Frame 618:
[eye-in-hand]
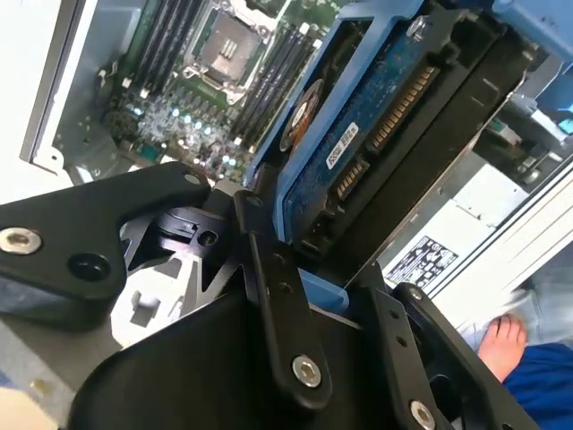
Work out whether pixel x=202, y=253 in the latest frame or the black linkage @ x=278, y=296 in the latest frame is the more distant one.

I'd go with pixel x=202, y=253 in the latest frame.

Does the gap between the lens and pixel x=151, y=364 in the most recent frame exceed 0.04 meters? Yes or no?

yes

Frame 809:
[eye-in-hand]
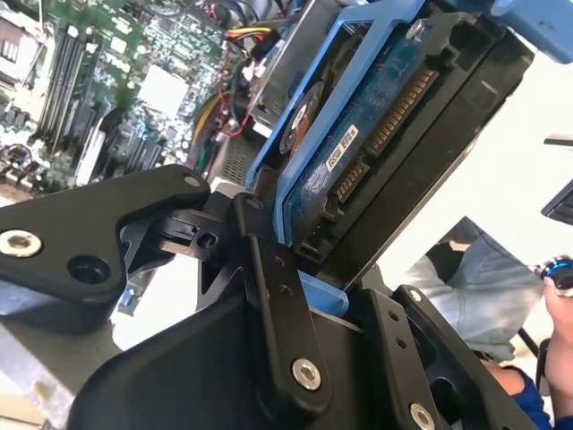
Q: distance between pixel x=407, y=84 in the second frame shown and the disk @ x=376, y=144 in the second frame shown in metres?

approx 0.017 meters

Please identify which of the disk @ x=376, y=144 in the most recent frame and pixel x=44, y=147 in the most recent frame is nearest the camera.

I'd say the disk @ x=376, y=144 in the most recent frame.

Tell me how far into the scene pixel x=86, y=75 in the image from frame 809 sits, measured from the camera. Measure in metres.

Estimated at 0.401 meters.

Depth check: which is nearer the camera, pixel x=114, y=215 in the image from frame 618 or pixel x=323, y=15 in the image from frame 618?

Pixel x=114, y=215 in the image from frame 618 is the nearer one.

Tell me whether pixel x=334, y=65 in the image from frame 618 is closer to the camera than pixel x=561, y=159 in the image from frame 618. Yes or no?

yes

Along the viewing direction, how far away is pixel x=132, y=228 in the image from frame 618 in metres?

Maybe 0.089 meters.

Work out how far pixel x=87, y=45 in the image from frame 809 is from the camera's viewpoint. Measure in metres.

Maybe 0.383 meters.

